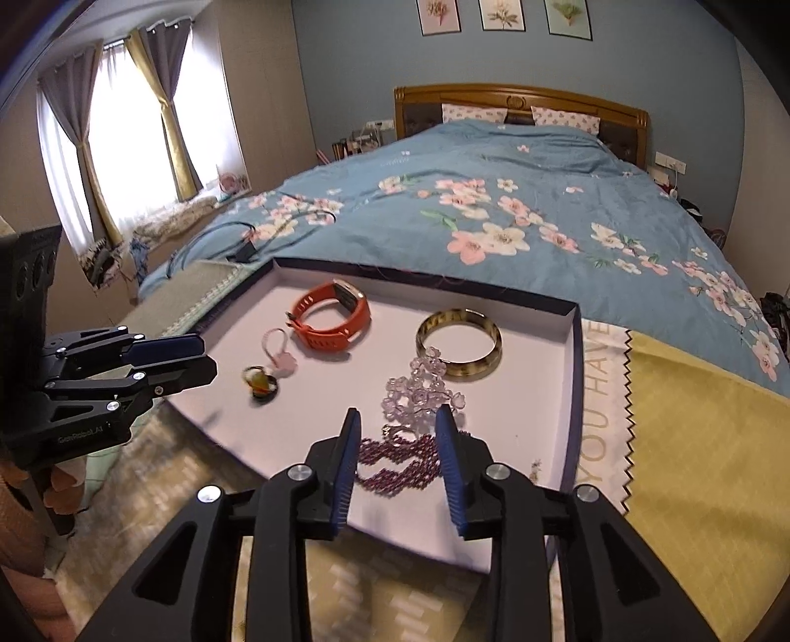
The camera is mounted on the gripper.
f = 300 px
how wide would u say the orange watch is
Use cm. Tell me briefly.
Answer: 6.0 centimeters
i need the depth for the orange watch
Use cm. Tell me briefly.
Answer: I'd say 21.8 centimeters.
